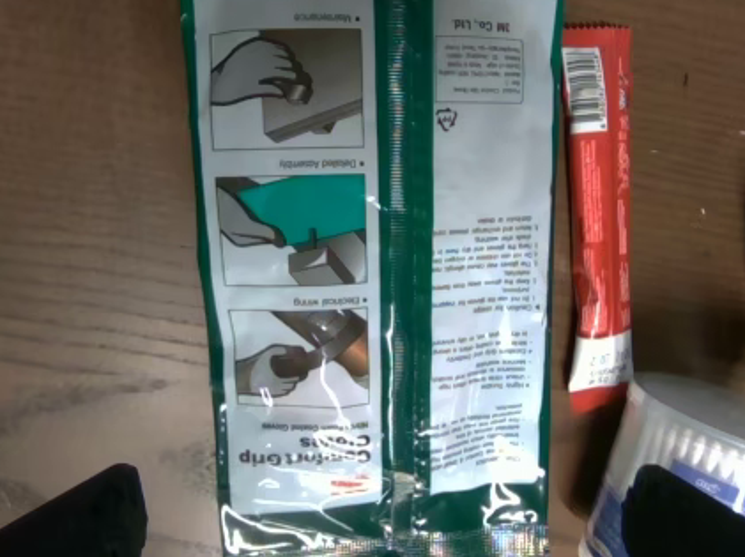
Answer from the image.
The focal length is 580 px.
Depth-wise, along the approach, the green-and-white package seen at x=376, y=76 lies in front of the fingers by 13.5 cm.
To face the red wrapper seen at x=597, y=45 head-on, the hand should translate 8.3 cm to the right and 6.1 cm up.
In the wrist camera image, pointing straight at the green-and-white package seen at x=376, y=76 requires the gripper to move up.
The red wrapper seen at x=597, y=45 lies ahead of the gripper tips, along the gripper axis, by 16.9 cm.
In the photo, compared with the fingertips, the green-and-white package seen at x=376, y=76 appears higher.
